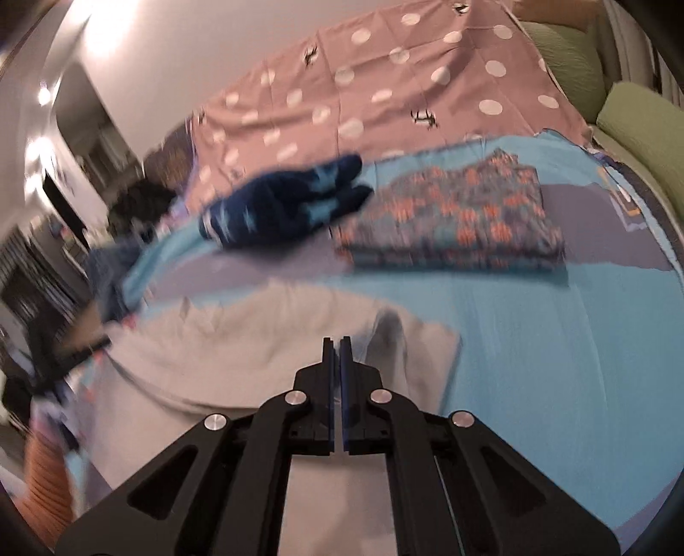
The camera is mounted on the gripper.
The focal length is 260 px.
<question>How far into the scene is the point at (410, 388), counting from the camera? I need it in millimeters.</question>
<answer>154 mm</answer>
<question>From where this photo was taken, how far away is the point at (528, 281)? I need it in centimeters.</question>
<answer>18.0 cm</answer>
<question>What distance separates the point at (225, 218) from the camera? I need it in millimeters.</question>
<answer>361 mm</answer>
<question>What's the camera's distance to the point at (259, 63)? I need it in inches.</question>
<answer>32.6 in</answer>
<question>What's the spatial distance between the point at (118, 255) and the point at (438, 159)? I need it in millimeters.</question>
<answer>1133 mm</answer>
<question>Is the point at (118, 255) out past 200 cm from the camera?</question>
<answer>no</answer>
